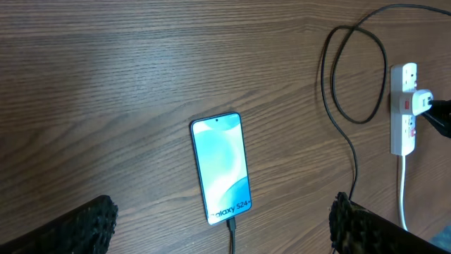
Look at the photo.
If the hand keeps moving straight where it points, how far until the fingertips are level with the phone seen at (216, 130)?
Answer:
0.212 m.
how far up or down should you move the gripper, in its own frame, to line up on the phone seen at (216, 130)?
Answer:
Go 0.072 m down.
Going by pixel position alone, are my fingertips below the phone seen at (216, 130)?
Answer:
Yes.
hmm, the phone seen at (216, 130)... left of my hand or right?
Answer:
I'm going with left.
